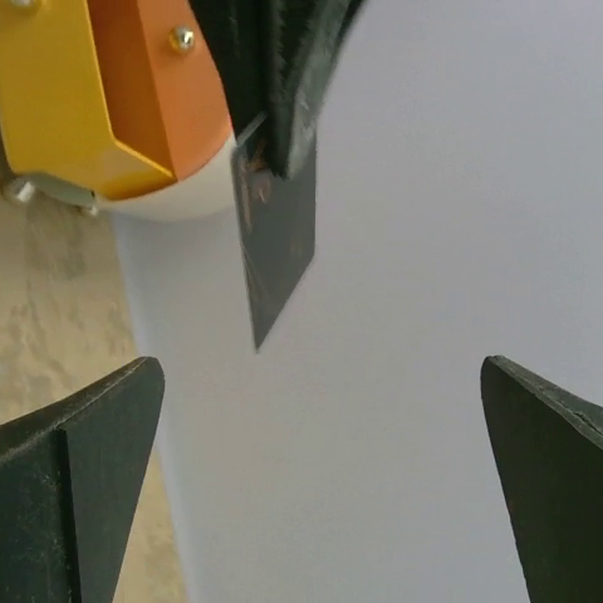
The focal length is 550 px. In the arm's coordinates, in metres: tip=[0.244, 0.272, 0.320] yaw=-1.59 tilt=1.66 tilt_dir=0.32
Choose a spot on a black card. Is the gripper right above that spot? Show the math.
Black card: pixel (273, 200)
Where the gripper would land: left of the picture
Gap right in the picture ≈ -0.038 m, after correcting for the viewing angle (in raw pixels, the point is right of the landing spot)
Gap up in the picture ≈ 0.036 m
Picture right, in the arm's axes = (cos(yaw), sin(yaw)) = (cos(-1.59), sin(-1.59)) = (-0.019, -1.000)
Picture up, in the arm's axes = (-sin(yaw), cos(yaw)) = (1.000, -0.019)
Move = gap right * picture right + gap up * picture up = -0.038 * (-0.019, -1.000) + 0.036 * (1.000, -0.019) = (0.037, 0.037) m
New position = tip + move = (0.244, 0.272) + (0.037, 0.037) = (0.281, 0.309) m
Length of the move = sqrt(0.037^2 + 0.037^2) = 0.052 m
Lined up (within 0.02 m)? 0.052 >= 0.02, so no
